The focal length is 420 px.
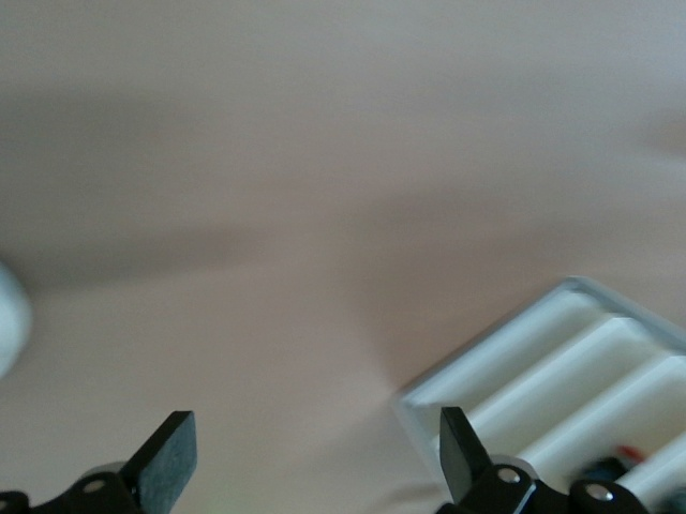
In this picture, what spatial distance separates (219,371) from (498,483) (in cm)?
37.9

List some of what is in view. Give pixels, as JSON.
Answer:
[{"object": "cabinet", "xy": [579, 386]}]

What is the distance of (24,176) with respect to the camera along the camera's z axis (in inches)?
11.88

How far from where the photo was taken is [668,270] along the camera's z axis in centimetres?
59.7

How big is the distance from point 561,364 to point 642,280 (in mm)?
232

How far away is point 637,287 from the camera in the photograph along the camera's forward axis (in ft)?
1.939

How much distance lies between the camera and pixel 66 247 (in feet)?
1.093

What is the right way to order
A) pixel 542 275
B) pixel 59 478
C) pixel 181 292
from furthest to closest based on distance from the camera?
1. pixel 542 275
2. pixel 59 478
3. pixel 181 292

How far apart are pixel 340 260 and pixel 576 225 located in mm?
298

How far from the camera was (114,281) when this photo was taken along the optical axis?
1.173 ft

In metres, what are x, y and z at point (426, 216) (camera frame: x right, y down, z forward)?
(0.082, -0.046, 0.427)

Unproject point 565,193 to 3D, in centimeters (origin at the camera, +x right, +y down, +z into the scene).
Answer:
(25.0, -7.8, 47.1)

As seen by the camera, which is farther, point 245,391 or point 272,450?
point 272,450

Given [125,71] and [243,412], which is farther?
[243,412]

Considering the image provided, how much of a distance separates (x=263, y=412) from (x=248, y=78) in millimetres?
356

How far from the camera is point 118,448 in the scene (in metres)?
0.440

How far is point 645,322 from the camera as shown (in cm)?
44.8

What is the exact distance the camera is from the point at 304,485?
1.853 feet
